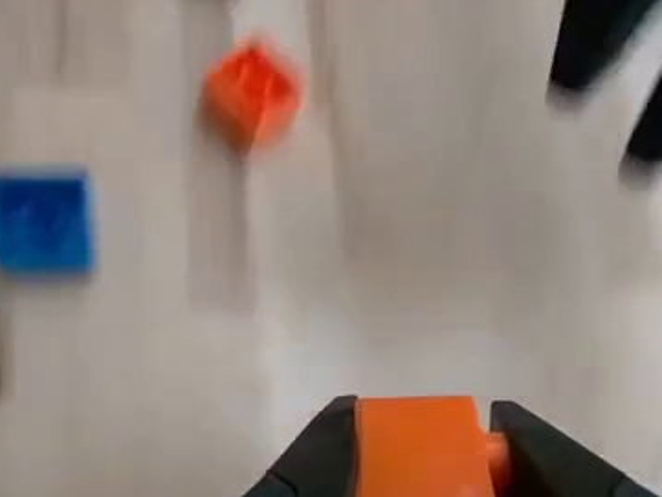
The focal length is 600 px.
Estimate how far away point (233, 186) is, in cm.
26.2
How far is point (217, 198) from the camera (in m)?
0.258
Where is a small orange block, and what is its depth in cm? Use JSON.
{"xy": [252, 87], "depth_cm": 25.4}
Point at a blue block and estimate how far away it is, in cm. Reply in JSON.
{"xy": [39, 219], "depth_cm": 21.3}
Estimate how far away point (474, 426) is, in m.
0.091
